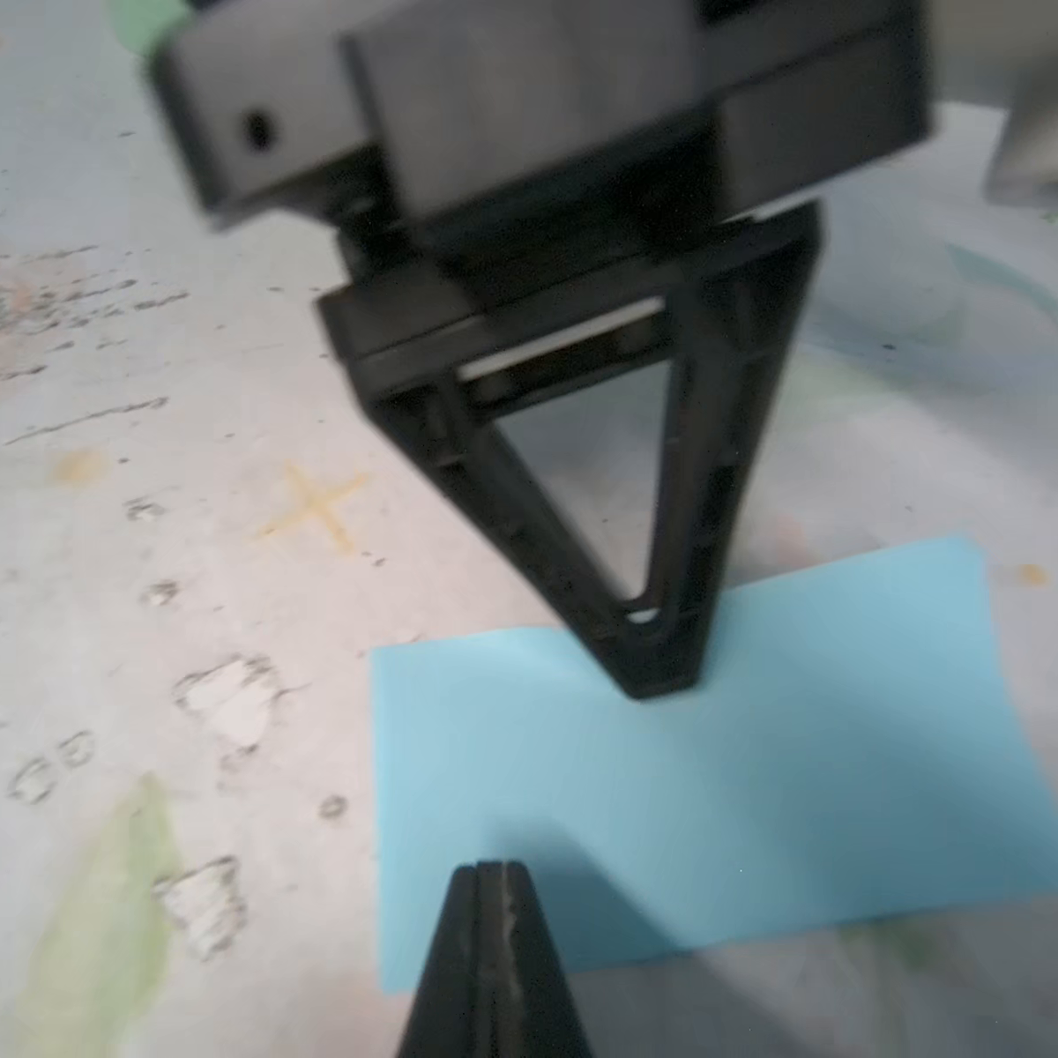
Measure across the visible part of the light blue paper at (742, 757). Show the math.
True span: about 13.4 cm
Edges: (378, 817), (1013, 713)
Span in pixels = sqrt((1013 - 378)^2 + (817 - 713)^2) = 643 px
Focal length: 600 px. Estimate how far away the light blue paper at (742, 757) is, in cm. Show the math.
Distance = focal length * true span / span in pixels = 600 * 13.4 / 643 = 12.5 cm
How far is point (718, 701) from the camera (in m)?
0.12
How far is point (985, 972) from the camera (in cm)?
10.3
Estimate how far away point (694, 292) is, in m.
0.08
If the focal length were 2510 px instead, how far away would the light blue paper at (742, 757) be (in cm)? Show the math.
Distance = focal length * true span / span in pixels = 2510 * 13.4 / 643 = 52.3 cm
